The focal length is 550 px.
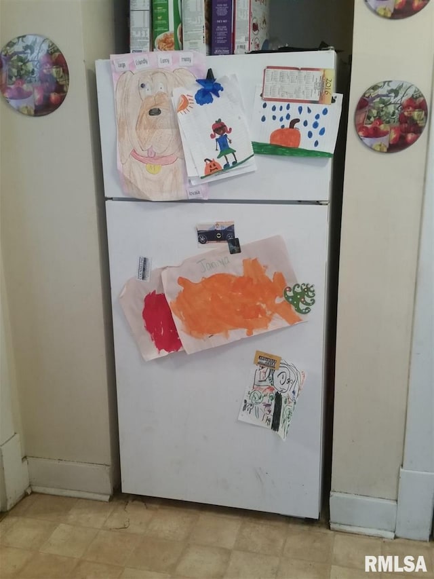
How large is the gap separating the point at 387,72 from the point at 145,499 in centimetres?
158

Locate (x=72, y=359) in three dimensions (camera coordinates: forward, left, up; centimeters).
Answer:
(189, 49, -24)

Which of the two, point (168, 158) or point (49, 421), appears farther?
point (49, 421)

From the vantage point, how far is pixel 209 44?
5.53 ft

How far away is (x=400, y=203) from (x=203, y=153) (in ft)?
1.88

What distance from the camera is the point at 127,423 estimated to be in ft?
6.15

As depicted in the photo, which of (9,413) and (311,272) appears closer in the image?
(311,272)

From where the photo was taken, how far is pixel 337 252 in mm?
1900

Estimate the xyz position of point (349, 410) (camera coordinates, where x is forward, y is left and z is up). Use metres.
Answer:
(1.72, -0.41, -0.37)

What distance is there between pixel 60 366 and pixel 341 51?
139 centimetres

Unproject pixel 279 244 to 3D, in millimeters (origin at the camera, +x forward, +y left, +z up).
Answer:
(1605, -182, 130)

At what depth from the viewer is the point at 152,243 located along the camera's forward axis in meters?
1.70

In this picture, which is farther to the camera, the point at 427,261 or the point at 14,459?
the point at 14,459

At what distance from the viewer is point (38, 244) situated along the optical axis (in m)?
1.81

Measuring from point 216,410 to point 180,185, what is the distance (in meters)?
0.72

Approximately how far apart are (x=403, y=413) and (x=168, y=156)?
1040 millimetres

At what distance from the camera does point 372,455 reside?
5.69 feet

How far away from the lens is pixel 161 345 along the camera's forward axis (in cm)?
175

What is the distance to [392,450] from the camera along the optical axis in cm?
172

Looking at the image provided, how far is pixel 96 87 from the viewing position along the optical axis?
168 cm

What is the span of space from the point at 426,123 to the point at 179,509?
1.46 meters
